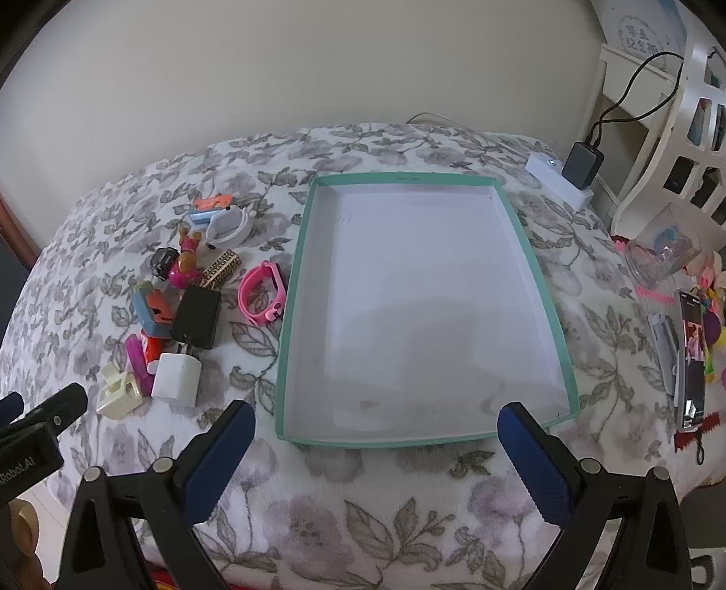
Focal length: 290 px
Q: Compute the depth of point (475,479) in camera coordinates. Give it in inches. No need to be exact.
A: 7 inches.
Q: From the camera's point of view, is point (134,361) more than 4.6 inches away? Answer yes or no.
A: Yes.
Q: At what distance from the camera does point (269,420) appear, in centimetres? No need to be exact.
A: 21 centimetres.
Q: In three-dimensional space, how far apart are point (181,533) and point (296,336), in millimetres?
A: 209 millimetres.
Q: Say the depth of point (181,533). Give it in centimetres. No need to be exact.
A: 4 centimetres.
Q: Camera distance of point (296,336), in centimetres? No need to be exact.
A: 25 centimetres.
